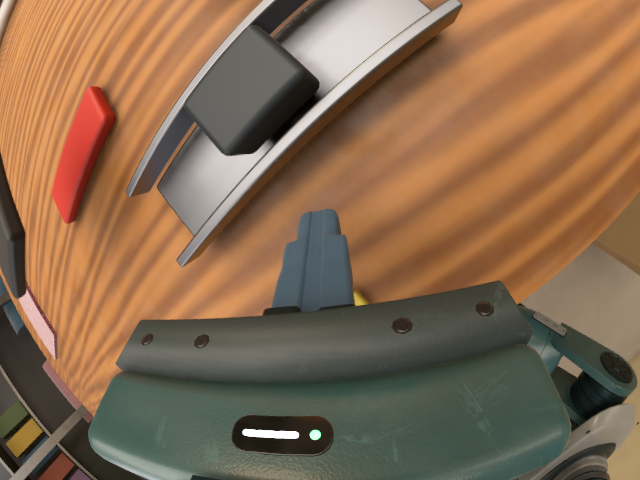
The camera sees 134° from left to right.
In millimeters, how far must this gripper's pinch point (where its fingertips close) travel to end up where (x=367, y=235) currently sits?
46

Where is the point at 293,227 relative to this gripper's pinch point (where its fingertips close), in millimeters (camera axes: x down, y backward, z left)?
(-1, -43, 20)

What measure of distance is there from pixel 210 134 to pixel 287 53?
55 mm

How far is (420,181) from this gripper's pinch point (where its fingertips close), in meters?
0.072

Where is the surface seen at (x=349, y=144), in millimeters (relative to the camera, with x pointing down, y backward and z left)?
(-61, -168, -19)

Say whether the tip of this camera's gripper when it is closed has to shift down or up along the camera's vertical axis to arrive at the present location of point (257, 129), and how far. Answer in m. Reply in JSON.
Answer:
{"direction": "up", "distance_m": 0.046}

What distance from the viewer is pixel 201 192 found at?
7.50 inches

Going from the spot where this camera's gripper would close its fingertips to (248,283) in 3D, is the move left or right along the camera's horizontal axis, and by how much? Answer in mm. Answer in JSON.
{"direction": "left", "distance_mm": 61}

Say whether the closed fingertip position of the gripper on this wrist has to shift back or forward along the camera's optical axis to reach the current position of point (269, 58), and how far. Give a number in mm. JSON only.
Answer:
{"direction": "back", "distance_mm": 48}

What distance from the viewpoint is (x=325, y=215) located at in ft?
0.455

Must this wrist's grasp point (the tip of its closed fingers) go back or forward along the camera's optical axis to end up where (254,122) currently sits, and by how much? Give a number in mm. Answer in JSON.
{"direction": "back", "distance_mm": 34}

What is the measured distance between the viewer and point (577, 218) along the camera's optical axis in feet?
0.460

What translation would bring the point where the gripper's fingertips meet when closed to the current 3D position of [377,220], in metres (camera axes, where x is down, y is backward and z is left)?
(-0.005, -0.027, -0.038)

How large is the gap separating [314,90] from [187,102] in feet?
0.225

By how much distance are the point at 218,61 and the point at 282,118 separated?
0.047 m

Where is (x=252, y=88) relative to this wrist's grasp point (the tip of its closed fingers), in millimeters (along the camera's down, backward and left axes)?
(-63, 41, 32)

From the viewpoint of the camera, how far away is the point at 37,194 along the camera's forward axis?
288 millimetres

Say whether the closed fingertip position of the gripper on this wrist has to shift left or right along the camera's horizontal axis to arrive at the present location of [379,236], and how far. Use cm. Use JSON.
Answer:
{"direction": "right", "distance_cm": 4.0}

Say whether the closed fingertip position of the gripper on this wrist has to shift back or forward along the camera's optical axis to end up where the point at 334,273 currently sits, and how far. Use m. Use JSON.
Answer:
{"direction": "back", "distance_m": 0.055}

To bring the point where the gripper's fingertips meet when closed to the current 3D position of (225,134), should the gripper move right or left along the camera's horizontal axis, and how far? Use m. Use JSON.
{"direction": "left", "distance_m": 0.047}
